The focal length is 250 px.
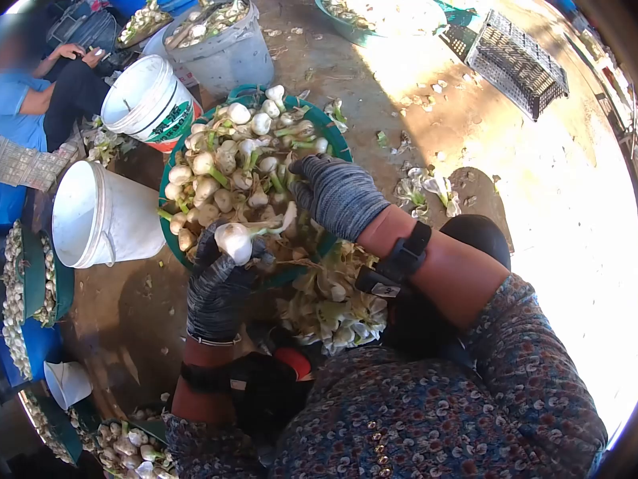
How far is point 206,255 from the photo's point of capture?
280 mm

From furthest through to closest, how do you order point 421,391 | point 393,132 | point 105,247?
point 393,132, point 105,247, point 421,391

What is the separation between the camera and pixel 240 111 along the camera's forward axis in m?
0.540

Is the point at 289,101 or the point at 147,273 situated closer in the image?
the point at 289,101

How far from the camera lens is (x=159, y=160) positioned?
0.781m

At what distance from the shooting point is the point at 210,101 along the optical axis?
798 mm

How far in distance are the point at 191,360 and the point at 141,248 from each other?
579 millimetres

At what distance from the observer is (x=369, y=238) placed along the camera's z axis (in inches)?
10.32

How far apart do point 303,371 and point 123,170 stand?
1.086 metres

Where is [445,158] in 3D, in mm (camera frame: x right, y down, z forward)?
(426, -267, 706)

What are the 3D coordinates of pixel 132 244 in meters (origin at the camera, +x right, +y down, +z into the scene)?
(-0.554, 0.012, 0.576)

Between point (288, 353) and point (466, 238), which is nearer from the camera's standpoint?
point (466, 238)

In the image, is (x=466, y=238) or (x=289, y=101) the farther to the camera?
(x=289, y=101)

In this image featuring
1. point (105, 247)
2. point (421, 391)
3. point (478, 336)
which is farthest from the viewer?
point (105, 247)

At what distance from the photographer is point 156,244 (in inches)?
28.32

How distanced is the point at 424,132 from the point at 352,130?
248 millimetres

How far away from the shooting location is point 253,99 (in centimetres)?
60.3

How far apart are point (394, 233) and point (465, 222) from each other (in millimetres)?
174

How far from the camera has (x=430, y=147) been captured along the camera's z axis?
2.333ft

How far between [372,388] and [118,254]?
72.0 centimetres

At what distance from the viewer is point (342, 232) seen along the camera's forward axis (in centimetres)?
27.5

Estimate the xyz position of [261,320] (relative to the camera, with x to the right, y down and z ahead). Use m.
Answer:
(-0.171, 0.245, 0.697)

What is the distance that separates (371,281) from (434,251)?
0.081 metres
